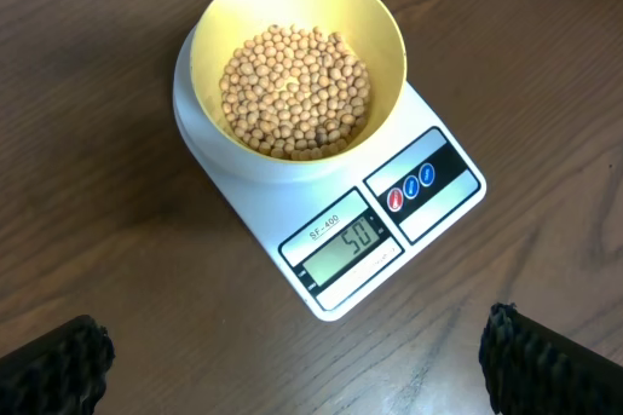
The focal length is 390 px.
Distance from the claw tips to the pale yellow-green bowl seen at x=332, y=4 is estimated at 21 cm.
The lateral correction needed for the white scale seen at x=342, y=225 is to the right.
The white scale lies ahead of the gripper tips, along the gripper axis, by 16 cm.
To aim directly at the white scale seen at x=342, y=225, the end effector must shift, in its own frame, down.
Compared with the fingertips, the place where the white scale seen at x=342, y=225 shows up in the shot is higher.
